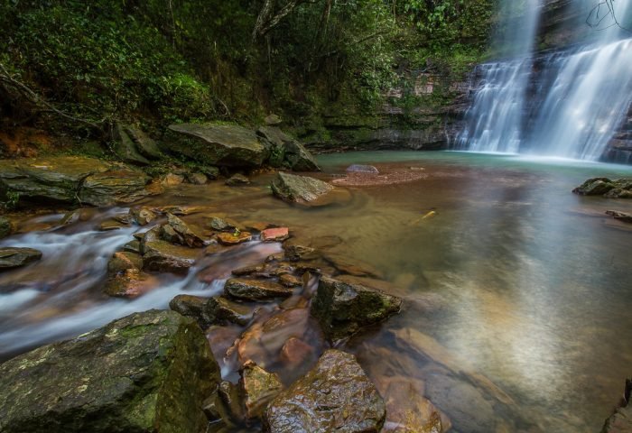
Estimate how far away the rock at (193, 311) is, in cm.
265.2
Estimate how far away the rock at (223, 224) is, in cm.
429.3
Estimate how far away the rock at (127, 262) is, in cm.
331.4
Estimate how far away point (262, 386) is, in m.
1.86
